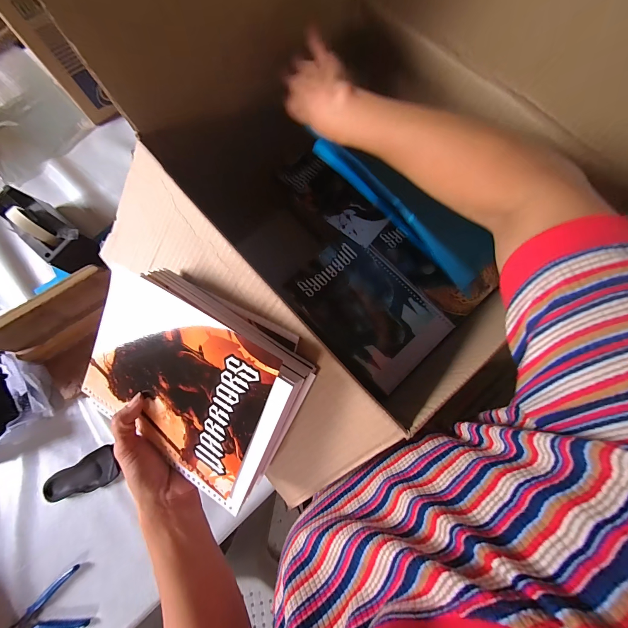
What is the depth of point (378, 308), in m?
0.426
